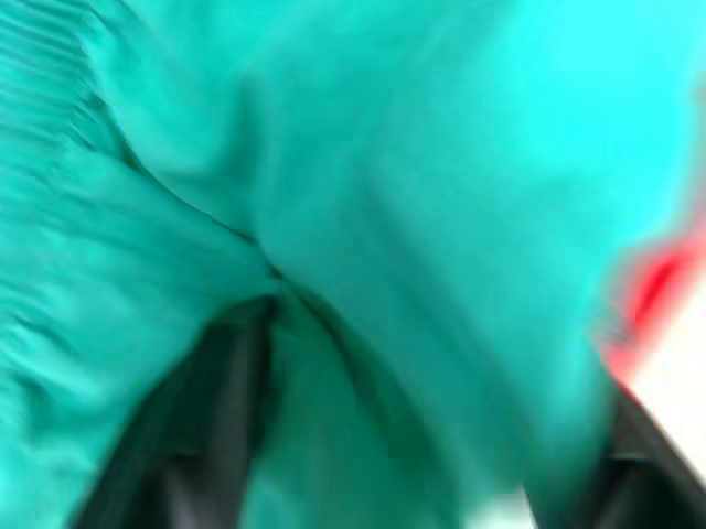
- the spot at 60,330 depth (from camera): 9 cm
- the spot at 368,414 distance from viewpoint: 8 cm
- distance from camera to the spot at 177,181: 9 cm
